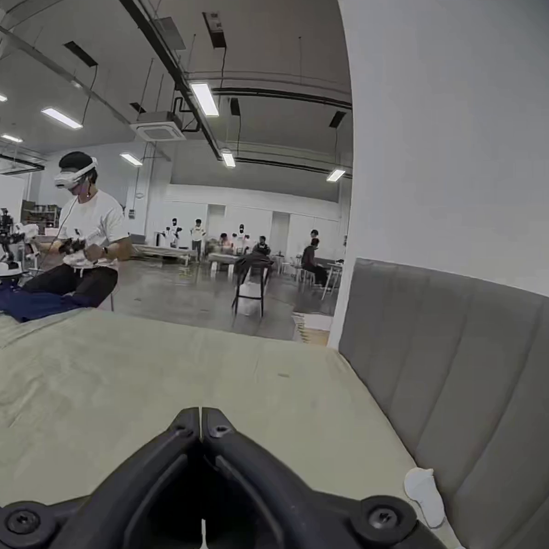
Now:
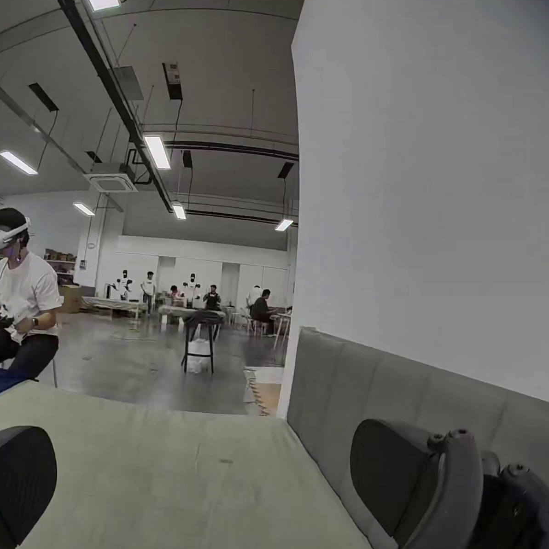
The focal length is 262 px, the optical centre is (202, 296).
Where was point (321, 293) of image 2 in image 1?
[375, 228]
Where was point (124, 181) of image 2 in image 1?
[171, 129]
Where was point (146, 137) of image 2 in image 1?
[192, 84]
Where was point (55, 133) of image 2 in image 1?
[97, 87]
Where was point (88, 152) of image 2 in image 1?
[132, 103]
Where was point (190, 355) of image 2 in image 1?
[241, 297]
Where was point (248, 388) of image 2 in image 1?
[297, 332]
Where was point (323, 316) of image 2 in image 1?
[375, 246]
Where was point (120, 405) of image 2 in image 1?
[181, 327]
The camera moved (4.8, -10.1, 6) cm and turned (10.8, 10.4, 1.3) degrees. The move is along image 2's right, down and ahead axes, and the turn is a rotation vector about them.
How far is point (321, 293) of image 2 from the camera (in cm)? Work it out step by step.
Same point in image 1: (375, 228)
Lens distortion: too large to triangulate
Depth ≈ 106.1 cm
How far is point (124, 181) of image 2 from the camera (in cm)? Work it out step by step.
Same point in image 1: (171, 129)
Lens distortion: too large to triangulate
Depth ≈ 545.3 cm
